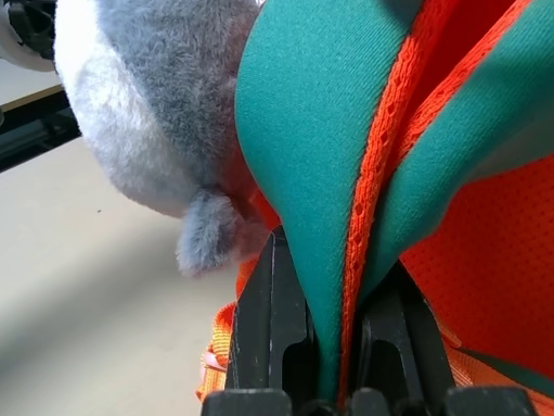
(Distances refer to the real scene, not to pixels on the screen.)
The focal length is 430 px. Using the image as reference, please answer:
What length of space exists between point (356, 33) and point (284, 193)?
3.4 cm

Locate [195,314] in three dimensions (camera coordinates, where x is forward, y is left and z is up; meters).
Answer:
(0.332, 0.063, -0.082)

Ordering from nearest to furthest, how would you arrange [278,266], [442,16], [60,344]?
[442,16] < [278,266] < [60,344]

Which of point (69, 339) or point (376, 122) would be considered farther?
point (69, 339)

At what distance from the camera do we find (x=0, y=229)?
498mm

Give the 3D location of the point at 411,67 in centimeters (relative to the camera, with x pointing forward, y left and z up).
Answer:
(7.1, -2.3, 2.3)

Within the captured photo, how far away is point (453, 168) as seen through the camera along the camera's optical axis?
0.07 metres

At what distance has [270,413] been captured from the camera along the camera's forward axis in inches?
2.44

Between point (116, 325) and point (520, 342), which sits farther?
point (116, 325)

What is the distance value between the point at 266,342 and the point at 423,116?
49 mm

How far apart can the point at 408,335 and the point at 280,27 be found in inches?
2.57

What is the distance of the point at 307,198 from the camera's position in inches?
3.33

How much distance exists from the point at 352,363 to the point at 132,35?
0.12m

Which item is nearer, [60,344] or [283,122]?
[283,122]

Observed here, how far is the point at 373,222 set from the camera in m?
0.08

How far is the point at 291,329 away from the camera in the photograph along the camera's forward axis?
3.19 inches

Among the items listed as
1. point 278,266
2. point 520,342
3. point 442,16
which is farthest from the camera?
point 520,342

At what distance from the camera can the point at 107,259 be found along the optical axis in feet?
1.36

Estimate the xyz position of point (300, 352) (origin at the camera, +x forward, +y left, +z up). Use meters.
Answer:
(0.080, -0.005, -0.027)

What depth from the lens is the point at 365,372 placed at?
3.27 inches

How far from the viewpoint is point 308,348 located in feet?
0.27

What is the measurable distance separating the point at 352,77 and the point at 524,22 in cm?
2.7

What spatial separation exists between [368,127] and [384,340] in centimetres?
3.9
